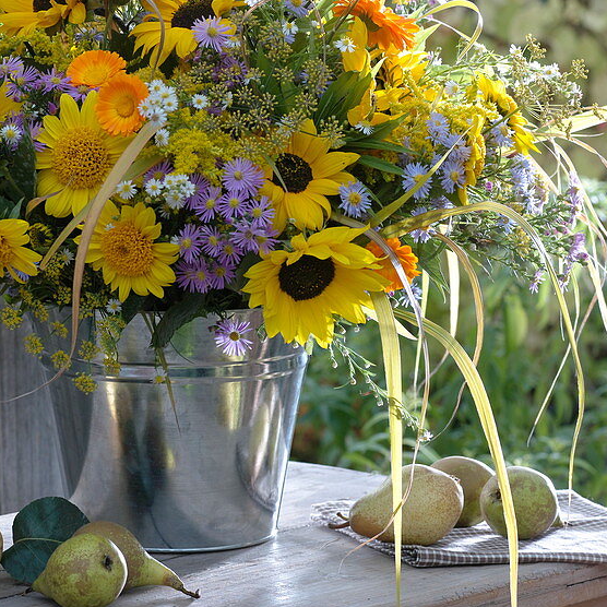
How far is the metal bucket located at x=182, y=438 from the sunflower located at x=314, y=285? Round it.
22 centimetres
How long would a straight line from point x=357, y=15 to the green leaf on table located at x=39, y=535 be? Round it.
56 centimetres
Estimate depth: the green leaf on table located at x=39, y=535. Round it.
198 centimetres
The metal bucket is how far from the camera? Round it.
202 centimetres
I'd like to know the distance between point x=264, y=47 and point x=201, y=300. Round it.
23 centimetres
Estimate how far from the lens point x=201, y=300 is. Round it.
195 centimetres
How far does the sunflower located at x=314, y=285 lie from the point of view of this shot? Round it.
189 centimetres
